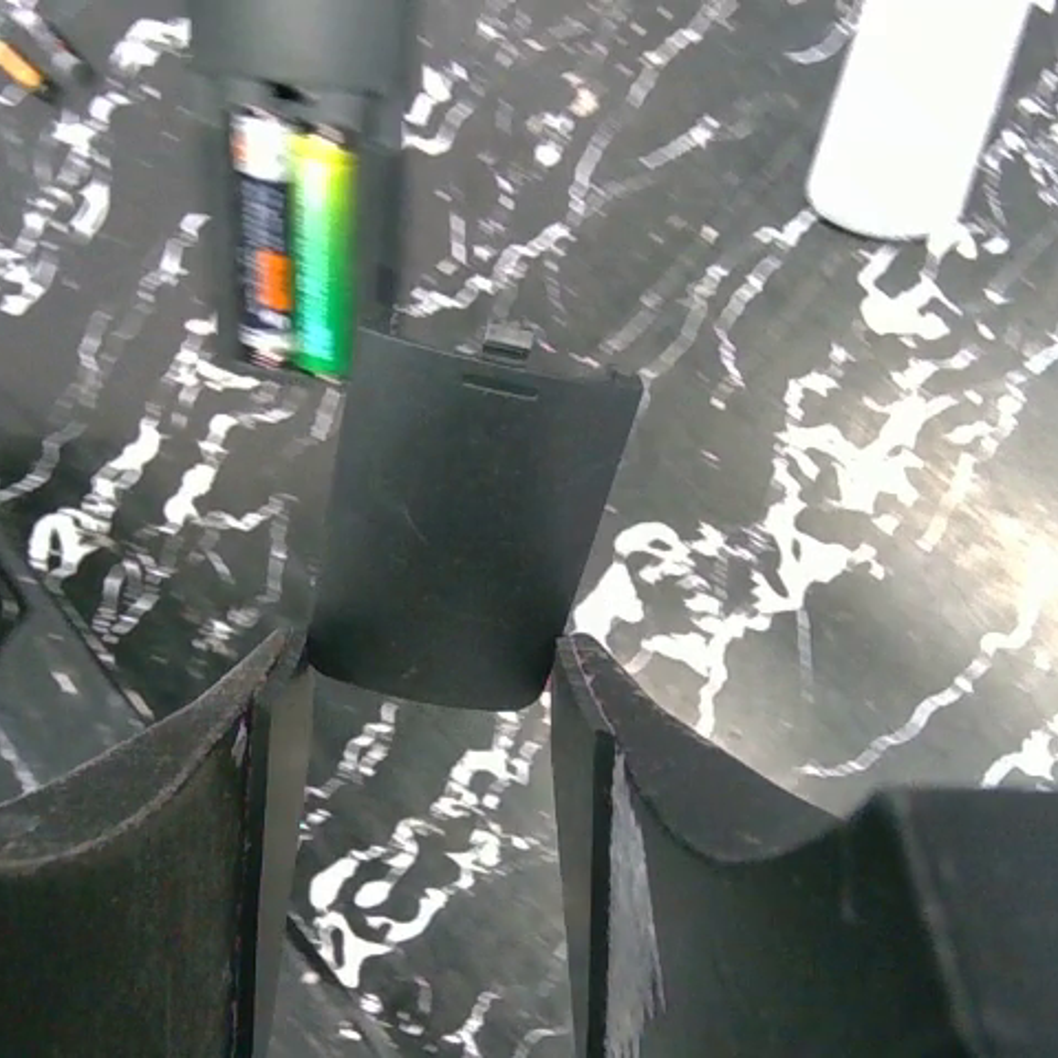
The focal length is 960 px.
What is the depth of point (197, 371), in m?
0.408
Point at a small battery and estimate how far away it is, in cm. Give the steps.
Position in the image: (263, 133)
Endpoints: (263, 111), (263, 362)
Size in the image = 362 - 111 = 251 px
True size ≈ 4.5 cm
Distance from the camera = focal length · true size / size in the image = 960 · 4.5 / 251 = 17.2 cm
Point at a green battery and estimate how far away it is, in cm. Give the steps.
Position in the image: (320, 155)
Endpoints: (322, 128), (322, 375)
Size in the image = 375 - 128 = 247 px
True size ≈ 4.3 cm
Distance from the camera = focal length · true size / size in the image = 960 · 4.3 / 247 = 16.7 cm
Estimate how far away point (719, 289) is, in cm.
32.7
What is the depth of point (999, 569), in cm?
29.2
